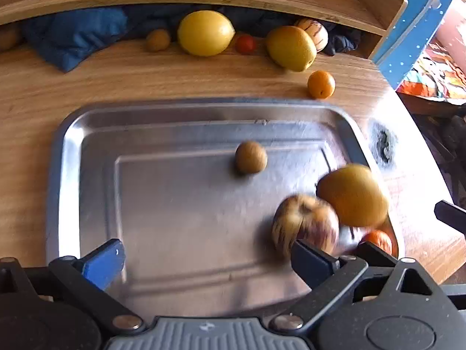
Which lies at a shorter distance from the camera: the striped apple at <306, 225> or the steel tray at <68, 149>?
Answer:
The striped apple
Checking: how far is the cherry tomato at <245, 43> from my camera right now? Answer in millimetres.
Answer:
306 mm
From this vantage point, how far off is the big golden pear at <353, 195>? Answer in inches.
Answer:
7.6 in
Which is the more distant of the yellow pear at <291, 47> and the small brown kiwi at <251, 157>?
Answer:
The yellow pear
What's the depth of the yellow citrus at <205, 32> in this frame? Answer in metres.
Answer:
0.266 m
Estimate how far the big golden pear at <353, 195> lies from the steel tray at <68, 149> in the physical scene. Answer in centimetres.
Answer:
23.0 cm
